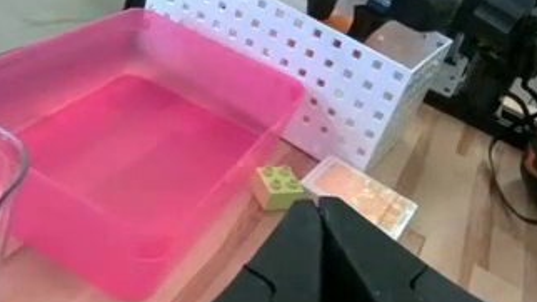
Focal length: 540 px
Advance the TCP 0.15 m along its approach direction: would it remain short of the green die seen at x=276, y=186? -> Yes
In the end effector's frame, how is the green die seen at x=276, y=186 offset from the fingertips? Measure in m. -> 0.005 to the left, 0.137 down and 0.292 forward
